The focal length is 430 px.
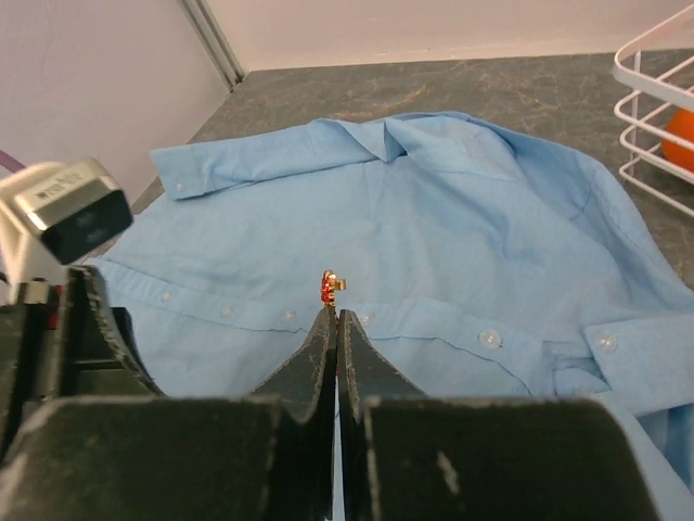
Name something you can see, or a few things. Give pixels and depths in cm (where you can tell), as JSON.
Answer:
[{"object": "brooch", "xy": [330, 287]}, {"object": "garment", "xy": [434, 206], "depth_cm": 39.1}]

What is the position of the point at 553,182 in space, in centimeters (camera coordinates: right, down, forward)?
(16.8, -6.3, 33.9)

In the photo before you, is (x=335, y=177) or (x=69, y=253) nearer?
(x=69, y=253)

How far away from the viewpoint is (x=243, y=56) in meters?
0.744

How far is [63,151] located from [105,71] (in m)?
0.130

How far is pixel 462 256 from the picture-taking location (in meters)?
0.349

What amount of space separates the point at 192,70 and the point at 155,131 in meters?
0.131

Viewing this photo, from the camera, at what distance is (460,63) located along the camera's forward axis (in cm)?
54.5

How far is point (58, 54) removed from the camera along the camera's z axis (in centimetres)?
53.7

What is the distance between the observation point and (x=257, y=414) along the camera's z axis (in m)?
0.034

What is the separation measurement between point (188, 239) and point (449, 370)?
33.2 cm

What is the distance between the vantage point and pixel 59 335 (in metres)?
0.157

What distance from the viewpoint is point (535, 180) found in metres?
0.349

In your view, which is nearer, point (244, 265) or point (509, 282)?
point (509, 282)

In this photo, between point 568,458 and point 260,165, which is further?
point 260,165

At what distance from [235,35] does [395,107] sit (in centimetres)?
36.2

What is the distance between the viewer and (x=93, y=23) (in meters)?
0.567

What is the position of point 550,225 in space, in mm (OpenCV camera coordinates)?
(153, -27, 314)
